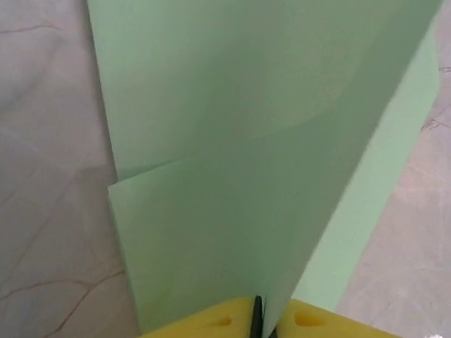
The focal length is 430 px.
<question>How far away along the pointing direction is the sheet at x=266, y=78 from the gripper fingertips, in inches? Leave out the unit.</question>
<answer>1.3</answer>
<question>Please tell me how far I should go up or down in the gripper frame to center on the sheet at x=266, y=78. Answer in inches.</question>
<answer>1.7 up</answer>
